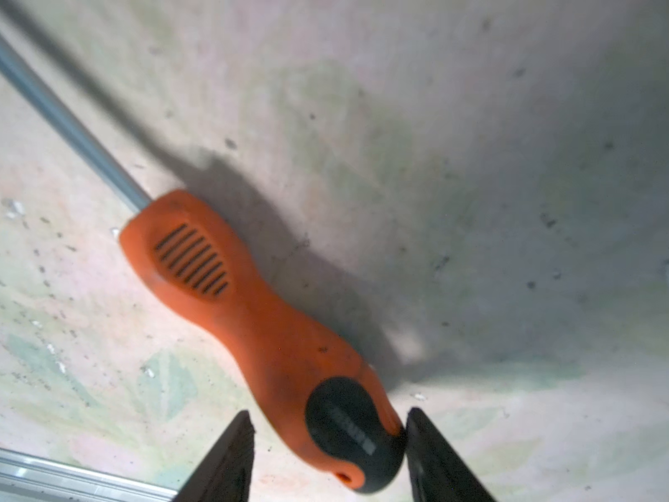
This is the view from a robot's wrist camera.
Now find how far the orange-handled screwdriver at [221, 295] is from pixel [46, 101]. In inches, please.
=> Approximately 2.2 inches
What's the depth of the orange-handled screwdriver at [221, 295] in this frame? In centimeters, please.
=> Approximately 6.8 centimeters
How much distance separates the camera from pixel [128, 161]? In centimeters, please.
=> Approximately 7.0 centimeters
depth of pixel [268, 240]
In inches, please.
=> Approximately 3.1 inches
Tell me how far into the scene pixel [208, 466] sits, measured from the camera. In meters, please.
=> Approximately 0.067 meters
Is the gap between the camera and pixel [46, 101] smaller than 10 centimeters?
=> Yep
